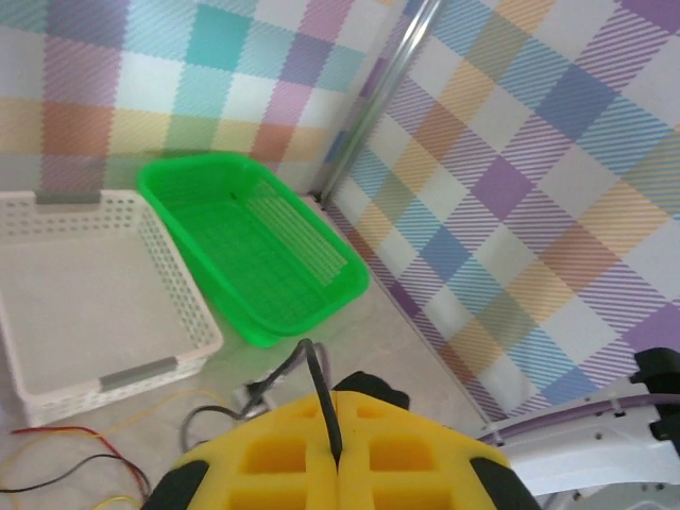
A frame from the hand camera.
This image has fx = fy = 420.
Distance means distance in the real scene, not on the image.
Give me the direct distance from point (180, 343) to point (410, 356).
41.4 cm
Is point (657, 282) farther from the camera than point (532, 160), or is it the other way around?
Point (532, 160)
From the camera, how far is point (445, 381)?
77.3 cm
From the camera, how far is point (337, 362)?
68.4 cm
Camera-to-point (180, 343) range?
57.2 cm
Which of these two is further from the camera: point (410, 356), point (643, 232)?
Point (410, 356)
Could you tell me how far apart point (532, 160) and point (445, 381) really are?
42.4 cm
